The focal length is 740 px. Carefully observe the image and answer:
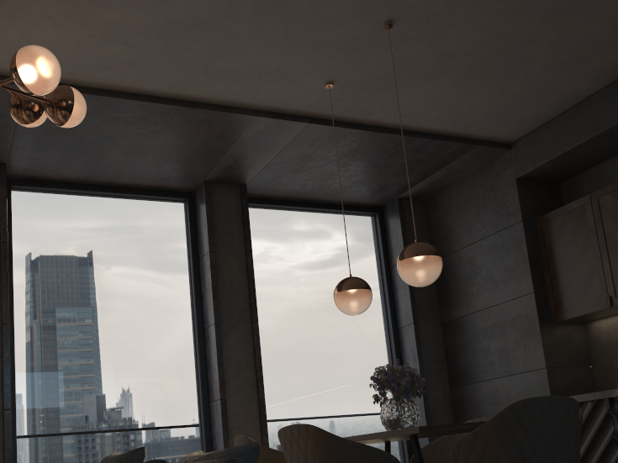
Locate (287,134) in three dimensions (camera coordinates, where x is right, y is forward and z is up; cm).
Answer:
(-16, 552, 70)

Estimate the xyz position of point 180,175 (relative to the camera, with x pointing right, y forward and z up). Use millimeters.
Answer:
(-1034, 6020, 447)

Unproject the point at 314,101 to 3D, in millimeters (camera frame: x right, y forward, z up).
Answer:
(37, 5188, 877)

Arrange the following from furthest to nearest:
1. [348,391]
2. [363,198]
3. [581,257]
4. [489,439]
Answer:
1. [363,198]
2. [348,391]
3. [581,257]
4. [489,439]

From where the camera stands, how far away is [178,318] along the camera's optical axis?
19.7 feet

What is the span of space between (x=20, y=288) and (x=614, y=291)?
14.3 ft

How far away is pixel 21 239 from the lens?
563 cm

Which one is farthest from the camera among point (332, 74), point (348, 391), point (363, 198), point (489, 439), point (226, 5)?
point (363, 198)

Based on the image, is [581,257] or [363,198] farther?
[363,198]

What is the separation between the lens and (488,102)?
5.50 metres

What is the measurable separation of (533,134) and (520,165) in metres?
0.26

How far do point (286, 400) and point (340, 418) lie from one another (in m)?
0.55

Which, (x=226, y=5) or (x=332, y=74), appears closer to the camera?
(x=226, y=5)

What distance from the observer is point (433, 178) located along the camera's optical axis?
669cm

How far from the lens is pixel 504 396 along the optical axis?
19.9 ft

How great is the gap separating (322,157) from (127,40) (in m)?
2.11

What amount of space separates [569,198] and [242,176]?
2.71 metres

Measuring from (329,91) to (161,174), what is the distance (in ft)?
5.40

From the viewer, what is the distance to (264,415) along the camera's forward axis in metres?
5.75

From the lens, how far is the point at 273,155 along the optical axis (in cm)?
584

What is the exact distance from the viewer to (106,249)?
5.92 m

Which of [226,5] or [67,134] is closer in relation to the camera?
[226,5]

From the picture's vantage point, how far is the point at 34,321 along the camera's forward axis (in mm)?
5478
